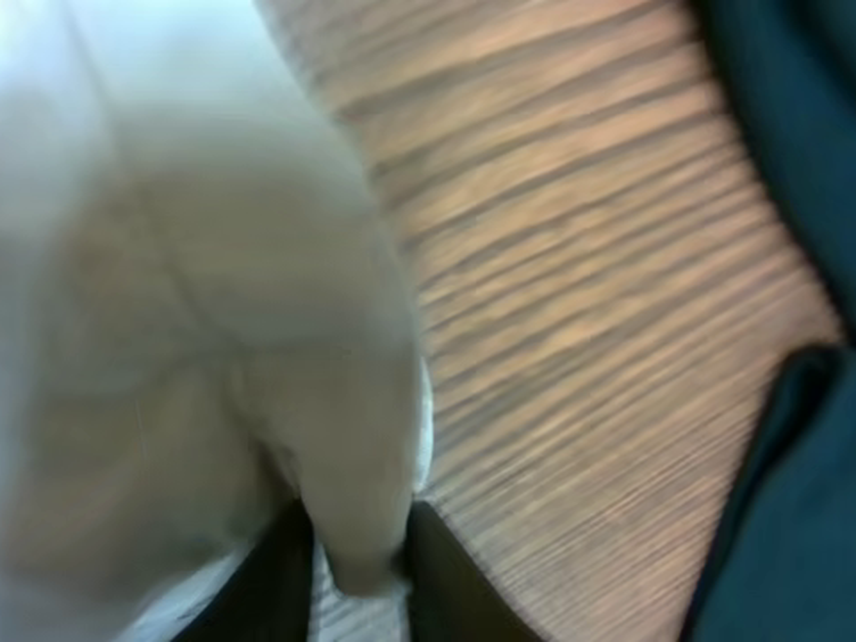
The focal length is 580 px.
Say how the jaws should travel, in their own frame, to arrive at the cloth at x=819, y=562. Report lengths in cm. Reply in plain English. 13.8 centimetres right, 6.7 centimetres down and 5.5 centimetres forward in the gripper frame.
